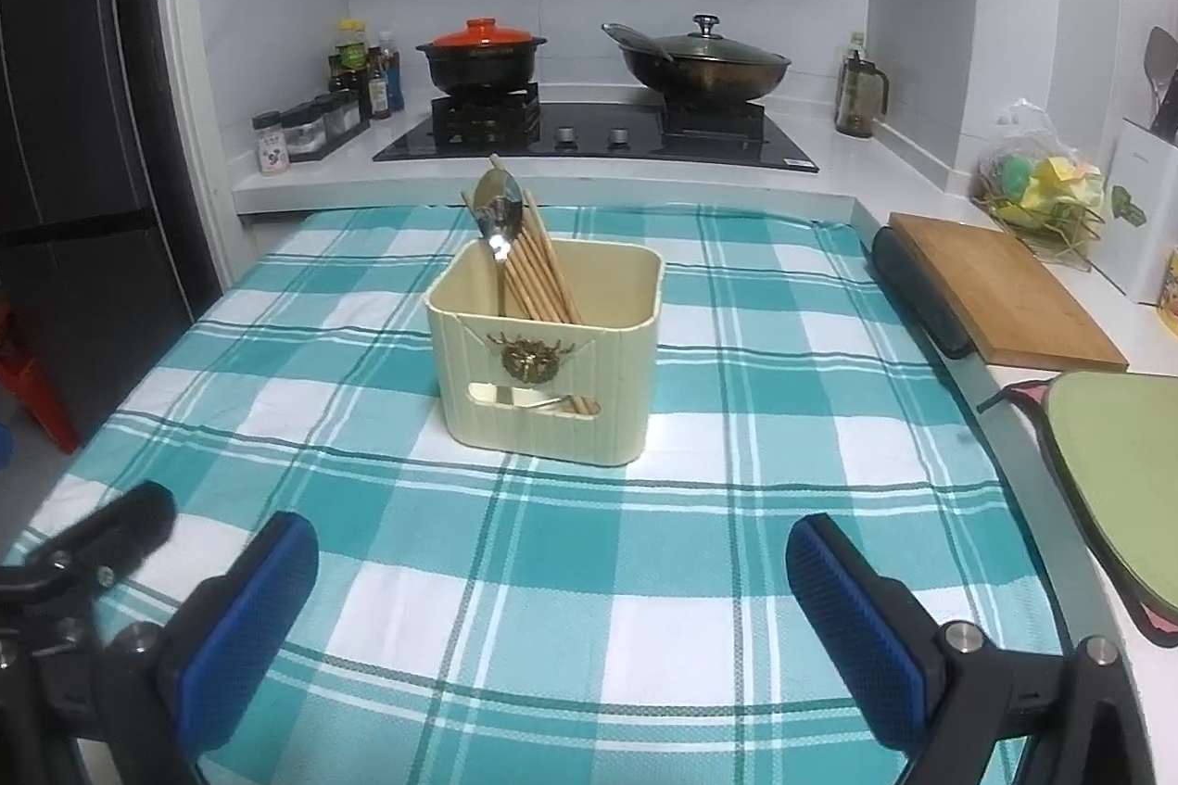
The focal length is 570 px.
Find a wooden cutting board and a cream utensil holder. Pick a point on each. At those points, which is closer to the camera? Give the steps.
Wooden cutting board: pixel (1009, 301), depth ≈ 44.5 cm
Cream utensil holder: pixel (602, 360), depth ≈ 36.2 cm
Compare the depths: 36.2 < 44.5
Answer: cream utensil holder
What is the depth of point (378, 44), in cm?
115.4
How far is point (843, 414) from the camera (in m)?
0.44
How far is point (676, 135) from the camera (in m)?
0.95
